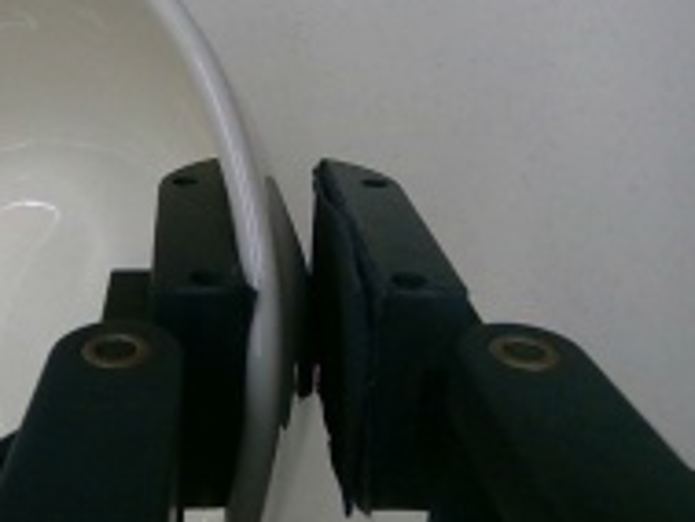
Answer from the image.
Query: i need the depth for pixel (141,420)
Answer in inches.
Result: 2.4
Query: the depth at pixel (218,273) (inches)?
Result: 3.2
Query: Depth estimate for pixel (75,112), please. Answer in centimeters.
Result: 12.3
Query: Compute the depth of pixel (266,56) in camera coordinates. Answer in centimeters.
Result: 19.7
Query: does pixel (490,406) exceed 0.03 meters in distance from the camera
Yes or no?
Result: Yes
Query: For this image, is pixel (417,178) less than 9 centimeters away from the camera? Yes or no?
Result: No
